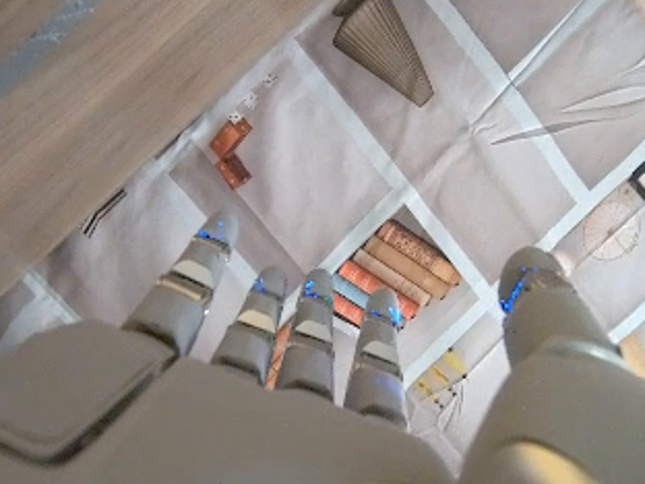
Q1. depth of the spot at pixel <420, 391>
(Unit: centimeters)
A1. 54.4 cm

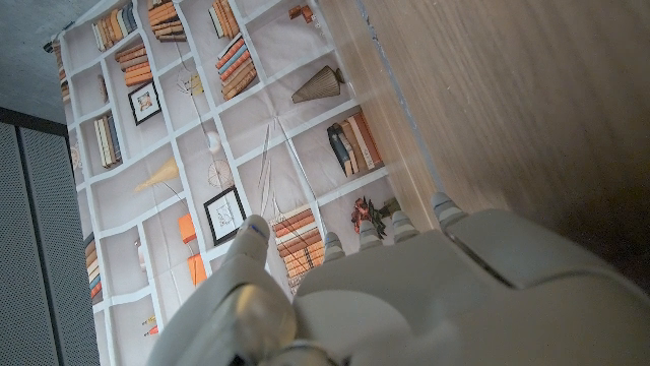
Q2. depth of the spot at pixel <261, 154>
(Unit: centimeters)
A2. 56.9 cm

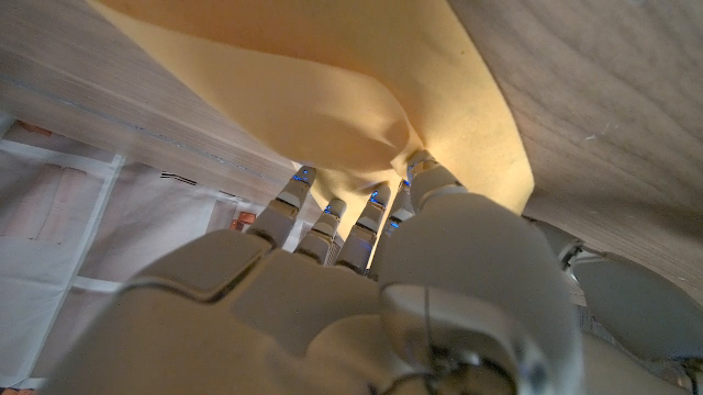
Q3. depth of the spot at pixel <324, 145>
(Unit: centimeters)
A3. 13.2 cm

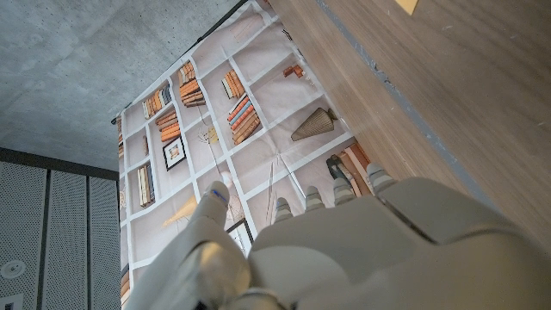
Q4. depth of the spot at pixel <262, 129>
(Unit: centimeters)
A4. 60.7 cm

